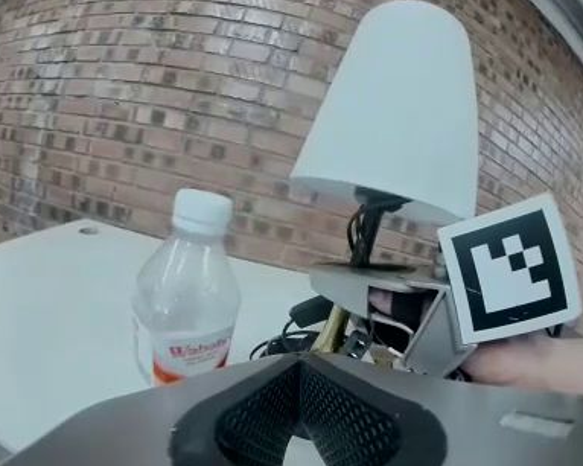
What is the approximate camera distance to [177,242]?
4.57 inches

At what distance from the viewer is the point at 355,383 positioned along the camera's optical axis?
0.079 m

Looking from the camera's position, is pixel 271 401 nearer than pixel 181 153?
Yes

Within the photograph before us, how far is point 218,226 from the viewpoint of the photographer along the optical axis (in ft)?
0.400

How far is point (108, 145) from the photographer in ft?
1.854

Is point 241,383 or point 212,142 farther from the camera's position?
point 212,142

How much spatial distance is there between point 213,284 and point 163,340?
4.2cm

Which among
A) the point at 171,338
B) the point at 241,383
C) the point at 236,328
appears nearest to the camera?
the point at 241,383

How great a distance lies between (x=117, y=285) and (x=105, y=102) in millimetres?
582

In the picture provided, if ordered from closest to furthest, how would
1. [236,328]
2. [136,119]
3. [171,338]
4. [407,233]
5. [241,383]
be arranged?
[241,383], [171,338], [236,328], [136,119], [407,233]

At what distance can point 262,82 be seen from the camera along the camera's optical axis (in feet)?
1.878

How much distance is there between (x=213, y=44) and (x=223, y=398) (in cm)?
78.5

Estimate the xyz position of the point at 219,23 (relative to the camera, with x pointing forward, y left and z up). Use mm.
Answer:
(516, 210, 616)

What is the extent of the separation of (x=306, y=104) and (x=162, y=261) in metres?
0.623

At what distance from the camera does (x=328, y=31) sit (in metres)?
0.547

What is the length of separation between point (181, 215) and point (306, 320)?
0.187m

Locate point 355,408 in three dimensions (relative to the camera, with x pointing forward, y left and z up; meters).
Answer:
(0.068, -0.023, -0.063)

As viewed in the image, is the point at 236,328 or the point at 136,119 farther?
the point at 136,119

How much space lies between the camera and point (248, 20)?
52.1cm

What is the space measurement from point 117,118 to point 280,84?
19.68 inches

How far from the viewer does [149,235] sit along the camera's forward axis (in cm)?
63.9

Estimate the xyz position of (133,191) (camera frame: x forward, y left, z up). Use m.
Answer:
(0.605, 0.477, 0.126)

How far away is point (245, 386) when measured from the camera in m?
0.079
